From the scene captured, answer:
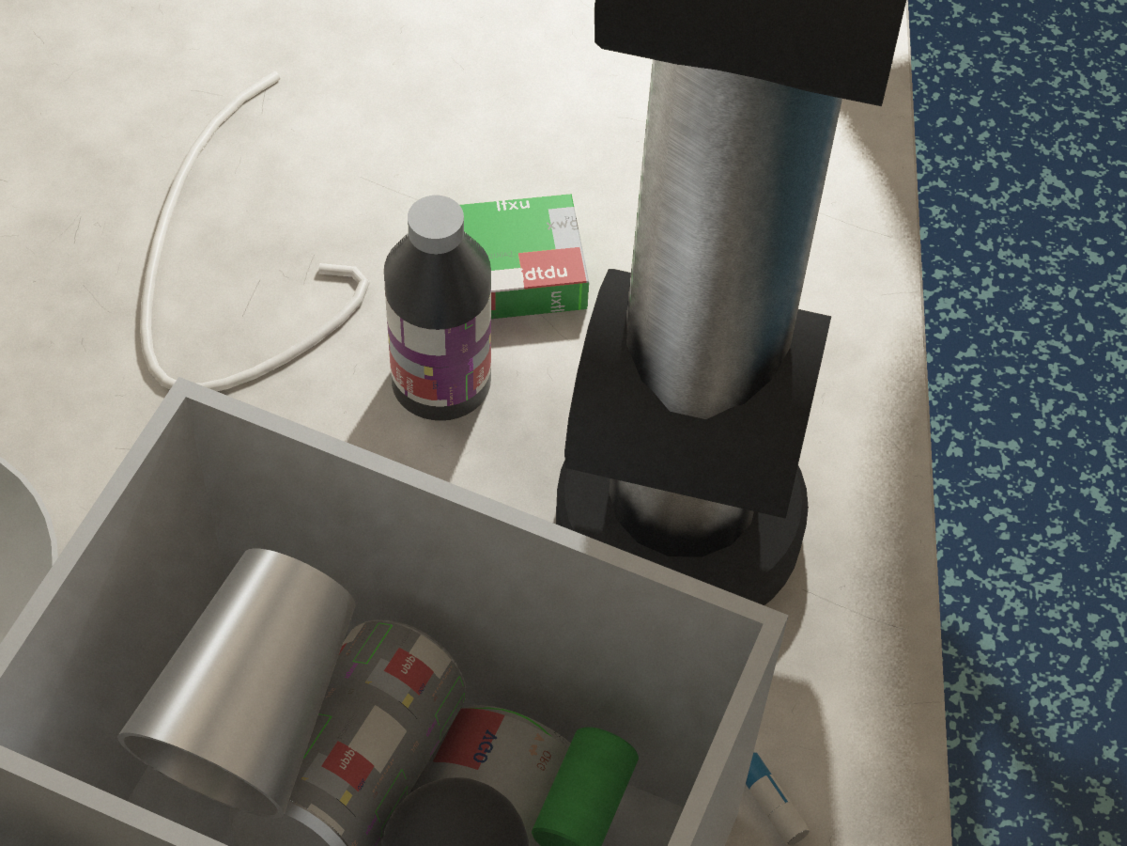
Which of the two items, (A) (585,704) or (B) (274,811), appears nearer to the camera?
(B) (274,811)

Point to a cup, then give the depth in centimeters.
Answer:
(246, 685), 86.4 centimeters

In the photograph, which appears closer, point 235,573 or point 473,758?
point 235,573

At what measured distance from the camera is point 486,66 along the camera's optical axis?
1.355 meters

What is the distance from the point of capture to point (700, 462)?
1011 millimetres

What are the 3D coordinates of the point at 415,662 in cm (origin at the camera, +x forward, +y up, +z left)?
(97.1, -11.4, 7.0)

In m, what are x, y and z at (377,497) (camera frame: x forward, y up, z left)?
(0.937, -0.034, 0.085)

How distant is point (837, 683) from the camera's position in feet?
3.644

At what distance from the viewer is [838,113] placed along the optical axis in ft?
2.847

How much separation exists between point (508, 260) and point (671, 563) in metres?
0.230

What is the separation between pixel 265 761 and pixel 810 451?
44.8cm

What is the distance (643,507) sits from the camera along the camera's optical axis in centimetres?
108.3

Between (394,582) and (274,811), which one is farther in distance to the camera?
(394,582)

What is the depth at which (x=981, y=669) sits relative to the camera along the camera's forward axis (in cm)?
197.3

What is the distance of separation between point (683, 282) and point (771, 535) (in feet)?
0.792

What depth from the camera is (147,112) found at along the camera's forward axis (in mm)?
1324

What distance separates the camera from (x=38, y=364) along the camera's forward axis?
1212 mm

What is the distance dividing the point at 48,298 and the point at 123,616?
1.115 ft
